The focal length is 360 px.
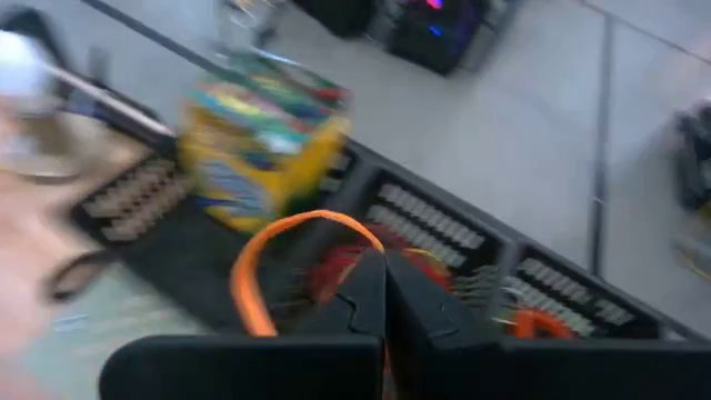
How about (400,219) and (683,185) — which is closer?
(400,219)

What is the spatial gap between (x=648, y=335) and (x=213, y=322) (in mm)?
283

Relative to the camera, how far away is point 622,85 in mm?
2852

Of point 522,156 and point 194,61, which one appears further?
point 522,156

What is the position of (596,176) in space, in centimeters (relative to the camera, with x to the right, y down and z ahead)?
(141.8, -15.0, 206.9)

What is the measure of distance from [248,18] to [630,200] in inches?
97.76

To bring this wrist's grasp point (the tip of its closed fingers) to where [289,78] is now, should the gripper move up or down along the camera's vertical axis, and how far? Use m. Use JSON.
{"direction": "up", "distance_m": 0.091}

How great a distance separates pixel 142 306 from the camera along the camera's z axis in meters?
0.35

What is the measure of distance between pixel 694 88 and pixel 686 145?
1.27 metres

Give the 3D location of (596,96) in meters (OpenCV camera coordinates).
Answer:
(1.809, -0.784, 2.637)

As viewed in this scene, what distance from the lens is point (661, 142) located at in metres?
2.48

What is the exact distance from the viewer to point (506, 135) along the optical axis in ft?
6.83

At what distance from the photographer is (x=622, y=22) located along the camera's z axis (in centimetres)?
346.2

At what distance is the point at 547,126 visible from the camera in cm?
224.4

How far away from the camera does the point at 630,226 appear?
1.88 metres

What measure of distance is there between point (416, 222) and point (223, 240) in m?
0.14

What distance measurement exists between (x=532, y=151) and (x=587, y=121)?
27.48 inches

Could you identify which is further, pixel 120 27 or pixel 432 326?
pixel 120 27

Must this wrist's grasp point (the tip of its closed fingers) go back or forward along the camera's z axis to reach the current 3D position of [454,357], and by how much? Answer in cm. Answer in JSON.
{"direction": "back", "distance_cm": 5.9}

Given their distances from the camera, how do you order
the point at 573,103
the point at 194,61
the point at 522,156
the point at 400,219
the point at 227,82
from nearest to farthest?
the point at 227,82 → the point at 400,219 → the point at 194,61 → the point at 522,156 → the point at 573,103

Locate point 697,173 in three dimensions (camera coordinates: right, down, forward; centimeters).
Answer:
(205.1, -16.6, 211.3)

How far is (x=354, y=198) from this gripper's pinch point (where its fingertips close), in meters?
0.13

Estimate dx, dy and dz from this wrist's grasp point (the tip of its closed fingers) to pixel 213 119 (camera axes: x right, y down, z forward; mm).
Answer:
(-85, -63, 84)

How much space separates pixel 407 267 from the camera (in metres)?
0.09

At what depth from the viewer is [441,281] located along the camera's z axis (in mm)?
271

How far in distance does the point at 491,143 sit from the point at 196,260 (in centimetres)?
200.3

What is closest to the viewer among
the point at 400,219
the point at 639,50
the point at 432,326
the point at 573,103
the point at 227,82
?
the point at 432,326
